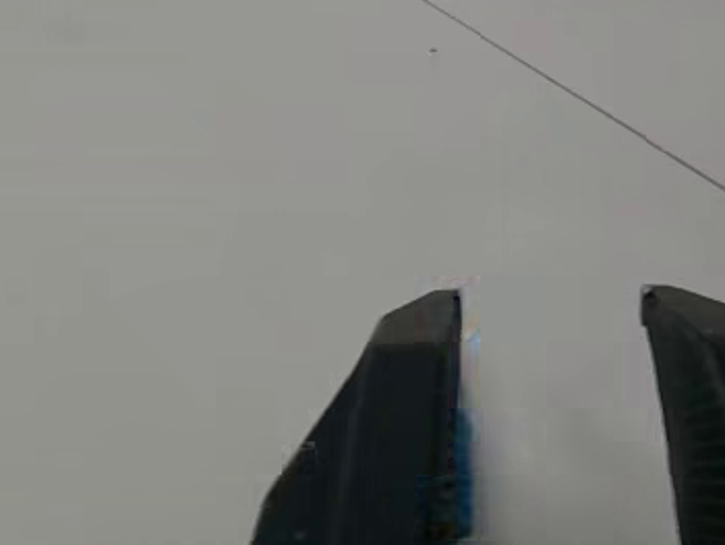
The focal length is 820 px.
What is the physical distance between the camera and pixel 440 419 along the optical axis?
7.2 centimetres

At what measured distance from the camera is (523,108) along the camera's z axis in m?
0.20

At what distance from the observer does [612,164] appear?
0.604 feet

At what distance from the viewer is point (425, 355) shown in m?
0.08

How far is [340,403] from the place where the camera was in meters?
0.07

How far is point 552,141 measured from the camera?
188mm

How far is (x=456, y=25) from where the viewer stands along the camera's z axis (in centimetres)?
21.5
